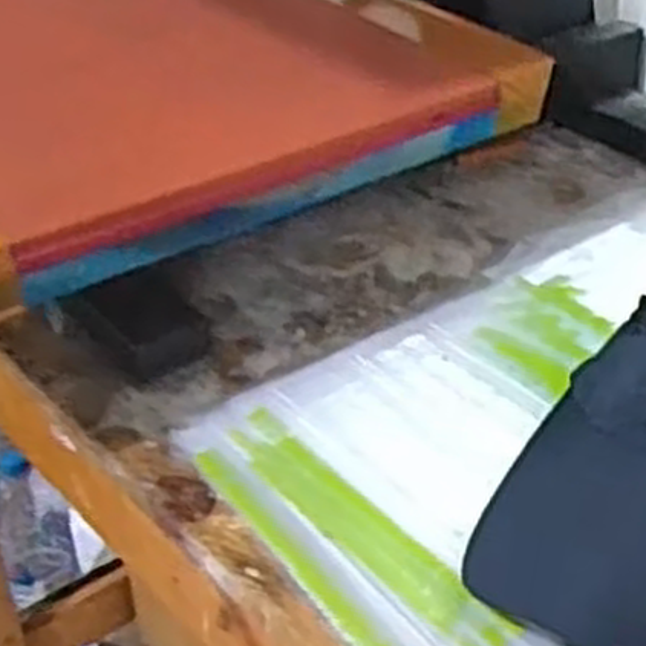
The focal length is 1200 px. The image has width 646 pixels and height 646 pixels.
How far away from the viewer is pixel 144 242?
1.900ft

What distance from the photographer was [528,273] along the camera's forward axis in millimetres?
765

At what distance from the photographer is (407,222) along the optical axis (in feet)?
2.73

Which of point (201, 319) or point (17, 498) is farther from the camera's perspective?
point (17, 498)

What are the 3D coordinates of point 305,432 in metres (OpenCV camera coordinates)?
(-0.009, 0.058, 0.640)

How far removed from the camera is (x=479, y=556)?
0.55 meters

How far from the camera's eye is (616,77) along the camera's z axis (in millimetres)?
914

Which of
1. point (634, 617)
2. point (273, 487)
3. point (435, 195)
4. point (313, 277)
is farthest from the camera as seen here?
point (435, 195)

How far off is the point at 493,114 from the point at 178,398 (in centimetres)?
23.5

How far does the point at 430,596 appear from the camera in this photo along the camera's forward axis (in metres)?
0.54

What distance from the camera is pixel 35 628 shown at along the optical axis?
1266 millimetres

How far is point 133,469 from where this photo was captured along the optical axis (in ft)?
2.01

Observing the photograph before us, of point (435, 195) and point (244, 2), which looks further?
point (435, 195)

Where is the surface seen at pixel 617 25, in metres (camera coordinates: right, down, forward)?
(0.223, -0.225, 0.904)

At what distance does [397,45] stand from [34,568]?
2.760 ft

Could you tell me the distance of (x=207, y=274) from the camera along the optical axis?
0.77 meters

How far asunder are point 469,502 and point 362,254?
0.26 meters

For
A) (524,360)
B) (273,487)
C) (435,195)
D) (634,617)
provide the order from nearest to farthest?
1. (634,617)
2. (273,487)
3. (524,360)
4. (435,195)

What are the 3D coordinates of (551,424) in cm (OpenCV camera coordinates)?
(11.6, 5.2, 60.3)

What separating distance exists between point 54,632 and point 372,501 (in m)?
0.80

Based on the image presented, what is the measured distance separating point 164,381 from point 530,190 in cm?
33.6

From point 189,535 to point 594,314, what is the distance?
0.29m

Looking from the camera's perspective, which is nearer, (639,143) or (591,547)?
(591,547)
